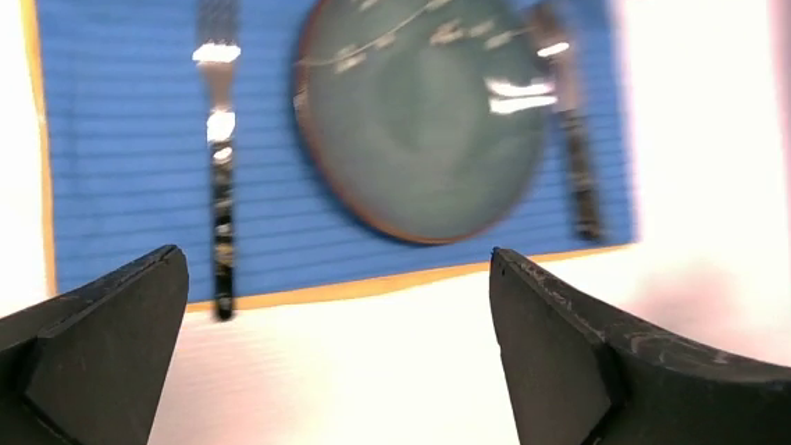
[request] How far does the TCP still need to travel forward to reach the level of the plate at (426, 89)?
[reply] Looks like 24.7 centimetres.
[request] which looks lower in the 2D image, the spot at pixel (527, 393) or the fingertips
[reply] The spot at pixel (527, 393) is lower in the 2D image.
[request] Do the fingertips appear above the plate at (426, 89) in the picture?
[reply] No.
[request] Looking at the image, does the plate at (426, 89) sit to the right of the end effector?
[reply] yes
